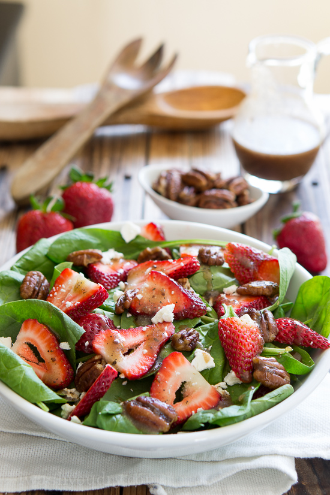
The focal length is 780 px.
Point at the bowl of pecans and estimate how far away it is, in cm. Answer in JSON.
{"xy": [201, 195], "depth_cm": 62.7}
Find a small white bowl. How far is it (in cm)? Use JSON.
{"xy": [200, 213], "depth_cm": 61.4}
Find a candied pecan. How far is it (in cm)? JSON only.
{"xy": [150, 414], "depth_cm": 43.1}
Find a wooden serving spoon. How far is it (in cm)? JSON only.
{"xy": [89, 119], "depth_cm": 71.2}
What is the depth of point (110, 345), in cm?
46.0
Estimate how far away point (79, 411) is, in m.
0.441
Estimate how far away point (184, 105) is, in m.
0.772
